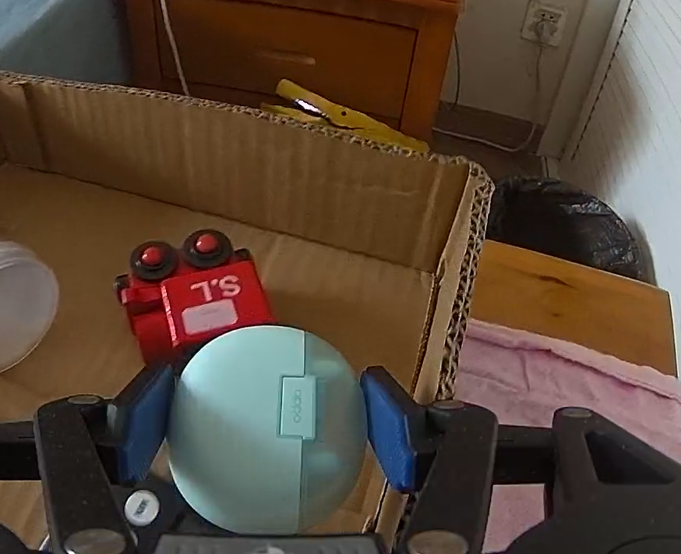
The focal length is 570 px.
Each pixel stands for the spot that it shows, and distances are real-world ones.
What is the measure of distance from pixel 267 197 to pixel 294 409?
0.150 metres

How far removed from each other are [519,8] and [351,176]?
997 millimetres

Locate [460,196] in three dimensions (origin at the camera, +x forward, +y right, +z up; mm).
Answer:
(225, 48, 31)

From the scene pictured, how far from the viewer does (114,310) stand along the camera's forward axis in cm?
23.0

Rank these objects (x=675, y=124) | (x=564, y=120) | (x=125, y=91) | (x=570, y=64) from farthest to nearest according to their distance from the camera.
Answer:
(x=564, y=120) → (x=570, y=64) → (x=675, y=124) → (x=125, y=91)

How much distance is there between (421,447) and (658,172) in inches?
31.87

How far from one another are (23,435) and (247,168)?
0.176m

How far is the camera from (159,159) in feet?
0.825

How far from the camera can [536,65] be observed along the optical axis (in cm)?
111.1

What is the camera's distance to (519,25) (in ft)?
3.461

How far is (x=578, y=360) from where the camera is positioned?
9.71 inches

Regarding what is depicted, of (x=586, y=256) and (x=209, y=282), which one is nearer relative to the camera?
(x=209, y=282)

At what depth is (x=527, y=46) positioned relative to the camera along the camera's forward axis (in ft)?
3.562

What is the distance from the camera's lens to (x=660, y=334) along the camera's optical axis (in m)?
0.268

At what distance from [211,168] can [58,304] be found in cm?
9.0

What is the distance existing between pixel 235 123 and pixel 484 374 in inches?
5.83

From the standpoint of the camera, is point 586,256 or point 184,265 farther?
point 586,256

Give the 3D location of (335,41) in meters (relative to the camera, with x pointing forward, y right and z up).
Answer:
(0.742, -0.002, 0.316)

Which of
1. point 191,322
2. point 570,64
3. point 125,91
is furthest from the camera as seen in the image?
point 570,64

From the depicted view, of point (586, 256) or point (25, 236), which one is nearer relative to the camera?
point (25, 236)

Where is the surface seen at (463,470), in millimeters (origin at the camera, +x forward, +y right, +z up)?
(77, 18, -27)

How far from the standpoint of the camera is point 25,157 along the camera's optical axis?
27.0cm

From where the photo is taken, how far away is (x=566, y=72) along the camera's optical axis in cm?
109.2
